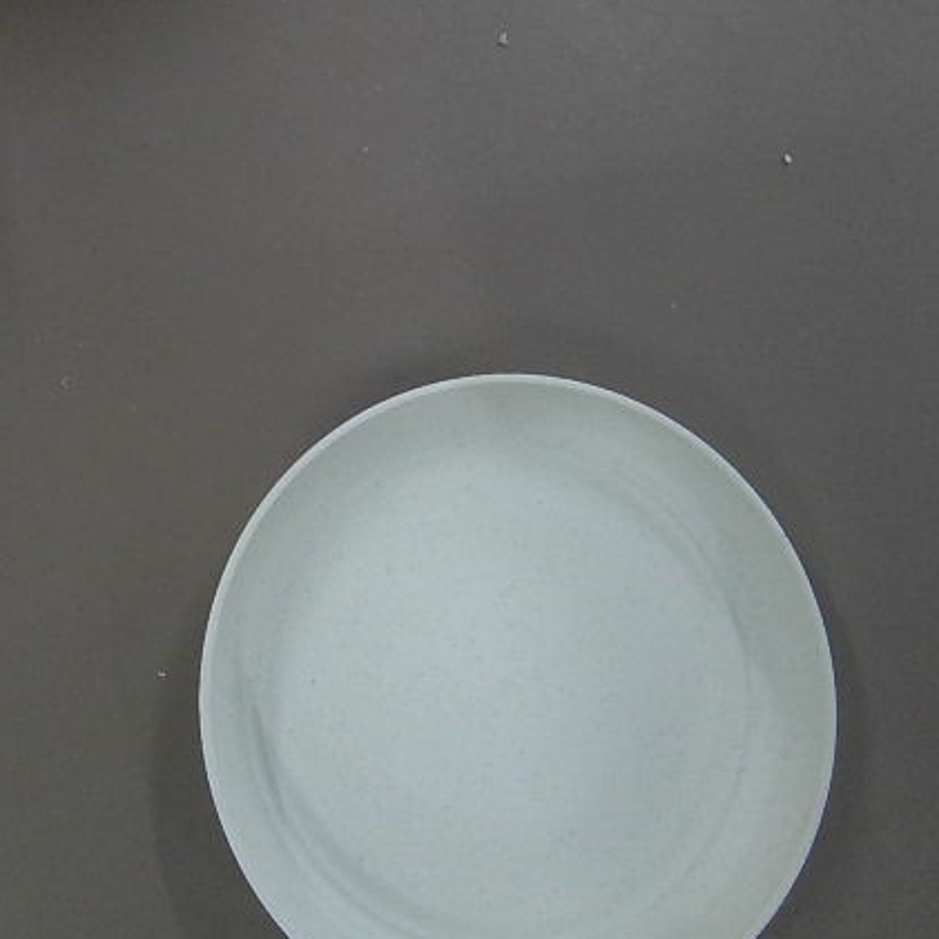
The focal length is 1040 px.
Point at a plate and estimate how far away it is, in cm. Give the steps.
Position in the image: (518, 712)
Edges: (201, 680), (833, 680)
Apparent span = 833 - 201 = 632 px
Real span: about 20.1 cm
Depth = focal length * real span / apparent span = 1040 * 20.1 / 632 = 33.1 cm
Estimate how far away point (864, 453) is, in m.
0.370
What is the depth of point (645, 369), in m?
0.368
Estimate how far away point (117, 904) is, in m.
0.317
